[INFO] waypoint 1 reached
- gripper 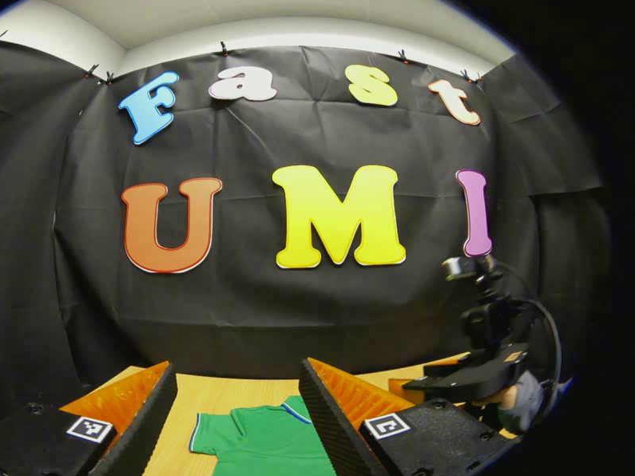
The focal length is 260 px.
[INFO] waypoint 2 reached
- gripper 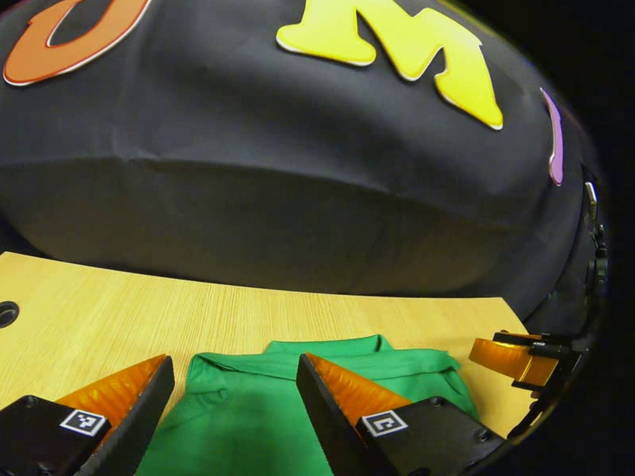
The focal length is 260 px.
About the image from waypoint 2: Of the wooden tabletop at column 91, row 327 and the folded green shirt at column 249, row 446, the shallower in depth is the folded green shirt.
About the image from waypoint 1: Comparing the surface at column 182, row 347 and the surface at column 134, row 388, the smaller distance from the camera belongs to the surface at column 134, row 388.
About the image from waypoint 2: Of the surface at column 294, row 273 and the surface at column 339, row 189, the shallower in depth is the surface at column 339, row 189.
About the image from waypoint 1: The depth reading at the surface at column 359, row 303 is 0.61 m.
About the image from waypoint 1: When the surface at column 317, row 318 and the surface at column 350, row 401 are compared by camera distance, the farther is the surface at column 317, row 318.
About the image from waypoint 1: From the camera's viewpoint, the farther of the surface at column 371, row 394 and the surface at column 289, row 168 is the surface at column 289, row 168.
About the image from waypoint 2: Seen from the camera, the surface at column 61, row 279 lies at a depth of 0.21 m.
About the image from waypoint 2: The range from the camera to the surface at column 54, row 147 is 0.17 m.
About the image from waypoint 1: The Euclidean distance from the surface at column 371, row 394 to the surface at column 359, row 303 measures 0.53 m.
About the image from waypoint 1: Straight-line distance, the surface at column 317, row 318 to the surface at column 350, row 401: 0.52 m.
